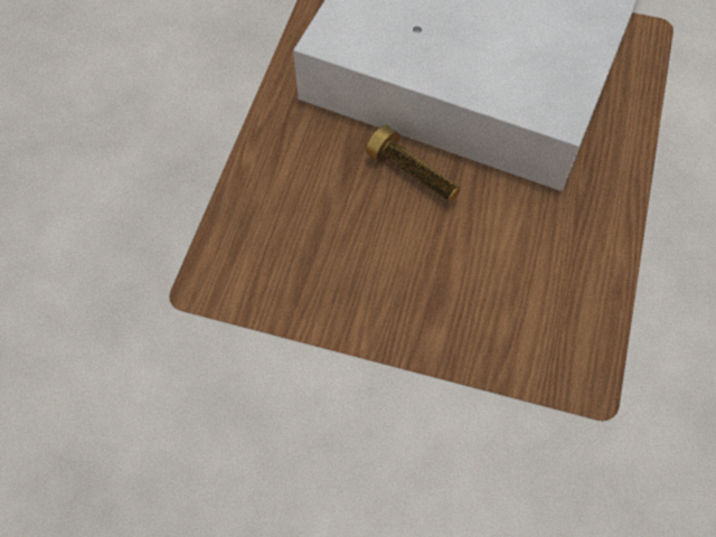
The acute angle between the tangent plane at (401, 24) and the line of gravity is 90°.
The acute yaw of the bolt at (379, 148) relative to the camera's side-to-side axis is 42°.
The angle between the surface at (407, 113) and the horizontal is 90°.
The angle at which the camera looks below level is 62°.
